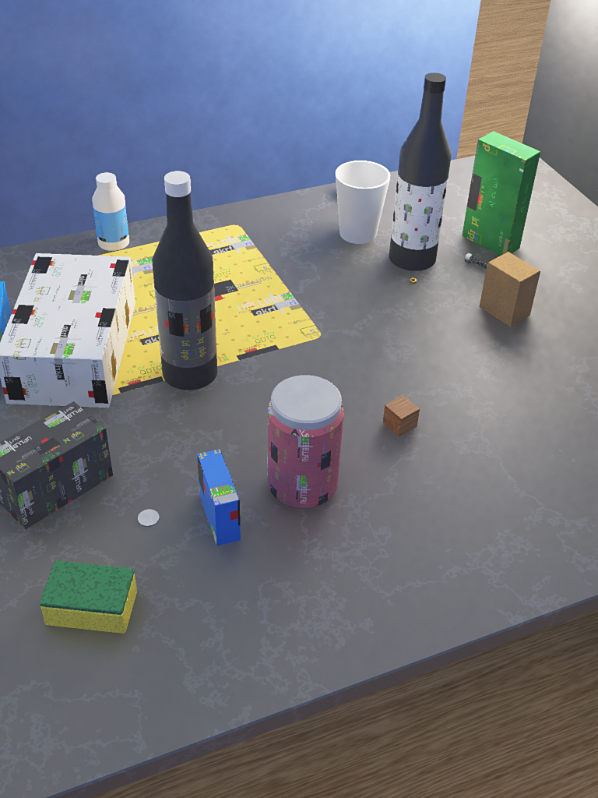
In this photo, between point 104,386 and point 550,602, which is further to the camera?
point 104,386

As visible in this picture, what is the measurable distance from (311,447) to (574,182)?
91.5cm

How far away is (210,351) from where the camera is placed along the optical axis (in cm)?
128.2

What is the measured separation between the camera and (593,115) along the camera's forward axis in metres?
1.632

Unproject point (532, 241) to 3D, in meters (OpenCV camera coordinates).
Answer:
(0.387, -0.261, 1.596)

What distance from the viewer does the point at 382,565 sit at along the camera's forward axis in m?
1.099

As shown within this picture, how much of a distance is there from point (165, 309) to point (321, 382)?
0.802 feet

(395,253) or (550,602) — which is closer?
(550,602)

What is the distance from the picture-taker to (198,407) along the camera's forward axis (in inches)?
50.44

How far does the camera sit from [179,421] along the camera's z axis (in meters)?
1.262

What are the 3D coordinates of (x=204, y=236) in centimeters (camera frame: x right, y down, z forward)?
(-15.5, -26.5, 158.0)

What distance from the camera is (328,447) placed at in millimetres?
1093

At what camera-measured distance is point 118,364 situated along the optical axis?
1.330m

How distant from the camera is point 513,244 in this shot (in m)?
1.554

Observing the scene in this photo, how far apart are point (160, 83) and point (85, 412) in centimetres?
83.1

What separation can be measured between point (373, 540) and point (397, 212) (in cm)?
57.5

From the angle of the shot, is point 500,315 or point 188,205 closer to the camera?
point 188,205
